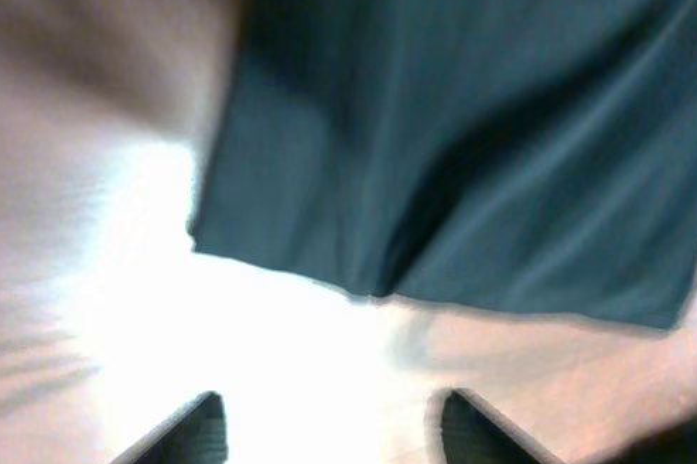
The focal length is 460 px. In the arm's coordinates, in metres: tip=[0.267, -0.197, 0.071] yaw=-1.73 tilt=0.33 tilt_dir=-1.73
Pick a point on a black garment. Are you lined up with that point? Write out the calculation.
Black garment: pixel (474, 142)
Where the gripper would land: (258, 246)
Error right in the image: about 0.084 m
Error up in the image: about 0.033 m
Image right, in the arm's axes = (cos(yaw), sin(yaw)) = (cos(-1.73), sin(-1.73)) = (-0.159, -0.987)
Image up, in the arm's axes = (-sin(yaw), cos(yaw)) = (0.987, -0.159)
Move = error right * image right + error up * image up = 0.084 * (-0.159, -0.987) + 0.033 * (0.987, -0.159) = (0.019, -0.088) m
New position = tip + move = (0.267, -0.197) + (0.019, -0.088) = (0.286, -0.285) m
Length of the move = sqrt(0.019^2 + (-0.088)^2) = 0.090 m
Lined up (within 0.02 m)? 0.090 >= 0.02, so no
